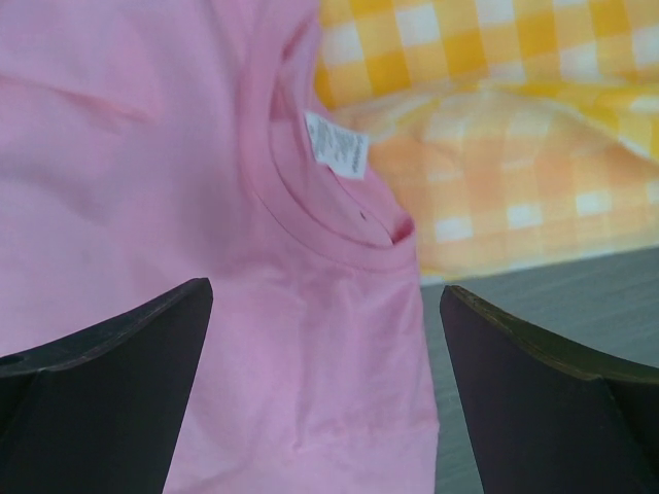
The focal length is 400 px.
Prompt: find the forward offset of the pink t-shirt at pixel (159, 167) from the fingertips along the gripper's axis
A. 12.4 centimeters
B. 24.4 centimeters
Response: A

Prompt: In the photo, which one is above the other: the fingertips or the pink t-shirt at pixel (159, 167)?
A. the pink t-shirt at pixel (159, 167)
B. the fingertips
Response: A

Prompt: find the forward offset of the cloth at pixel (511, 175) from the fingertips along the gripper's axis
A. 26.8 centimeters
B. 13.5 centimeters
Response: B

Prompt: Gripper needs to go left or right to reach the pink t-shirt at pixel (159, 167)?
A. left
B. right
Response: A

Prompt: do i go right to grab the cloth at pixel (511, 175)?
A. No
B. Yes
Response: B

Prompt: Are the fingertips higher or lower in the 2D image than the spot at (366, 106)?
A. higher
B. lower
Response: B

